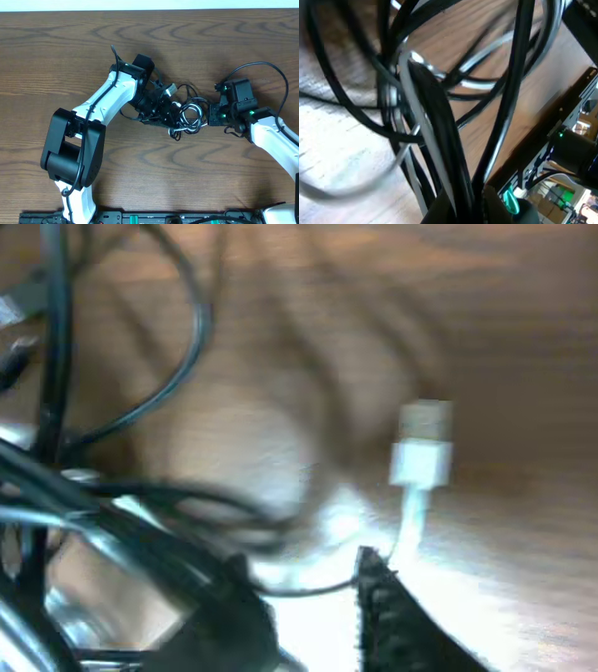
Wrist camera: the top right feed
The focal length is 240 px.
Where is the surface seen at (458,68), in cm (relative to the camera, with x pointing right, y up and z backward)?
(0.9, 3.7, -20.3)

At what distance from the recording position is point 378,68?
14.8 centimetres

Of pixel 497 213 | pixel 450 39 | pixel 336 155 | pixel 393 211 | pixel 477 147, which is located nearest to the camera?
pixel 497 213

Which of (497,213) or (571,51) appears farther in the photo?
(571,51)

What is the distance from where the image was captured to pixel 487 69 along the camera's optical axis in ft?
0.765

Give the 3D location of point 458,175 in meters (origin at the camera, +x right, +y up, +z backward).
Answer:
(0.003, -0.019, -0.072)

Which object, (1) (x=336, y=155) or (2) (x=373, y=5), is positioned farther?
(1) (x=336, y=155)

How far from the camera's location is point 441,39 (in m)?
0.176

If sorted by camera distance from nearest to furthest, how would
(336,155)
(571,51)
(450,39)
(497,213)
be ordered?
(497,213)
(336,155)
(450,39)
(571,51)

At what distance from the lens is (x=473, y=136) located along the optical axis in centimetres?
27.2

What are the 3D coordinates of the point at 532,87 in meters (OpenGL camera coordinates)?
(0.117, 0.034, -0.325)

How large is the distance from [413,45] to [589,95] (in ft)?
1.440

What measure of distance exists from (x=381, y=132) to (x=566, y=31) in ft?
0.986

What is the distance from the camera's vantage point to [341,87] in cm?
13.8

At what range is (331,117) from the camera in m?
0.144

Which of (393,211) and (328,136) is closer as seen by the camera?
(328,136)

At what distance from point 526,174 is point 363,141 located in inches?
11.23

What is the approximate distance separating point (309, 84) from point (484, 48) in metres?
0.141

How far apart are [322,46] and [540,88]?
0.297 meters

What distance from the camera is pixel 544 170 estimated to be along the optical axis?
0.406 metres

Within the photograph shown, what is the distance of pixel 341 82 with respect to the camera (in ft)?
0.457

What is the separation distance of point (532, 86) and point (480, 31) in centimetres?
15.4

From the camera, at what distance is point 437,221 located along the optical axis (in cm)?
6.7
